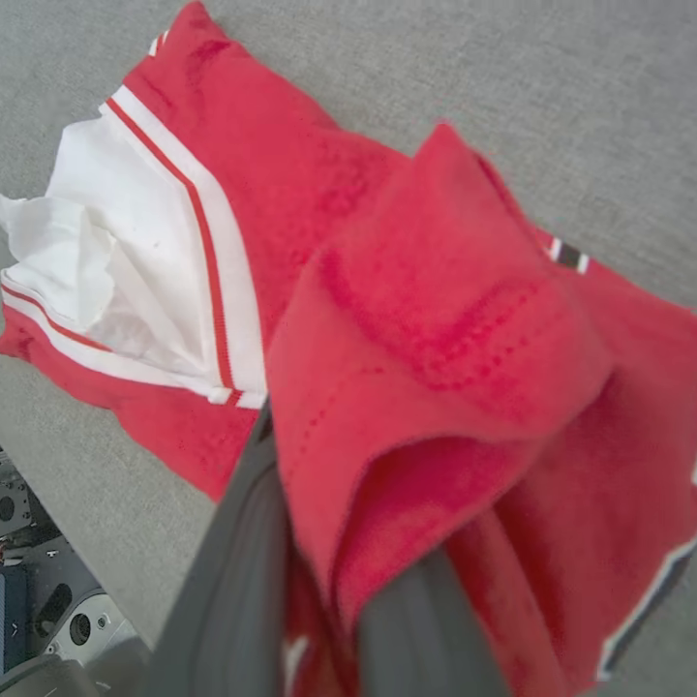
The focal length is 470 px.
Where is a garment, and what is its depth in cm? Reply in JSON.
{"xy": [252, 253], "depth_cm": 17.5}
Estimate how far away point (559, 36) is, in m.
0.17
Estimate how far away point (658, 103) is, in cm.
15.1
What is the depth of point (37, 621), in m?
0.48
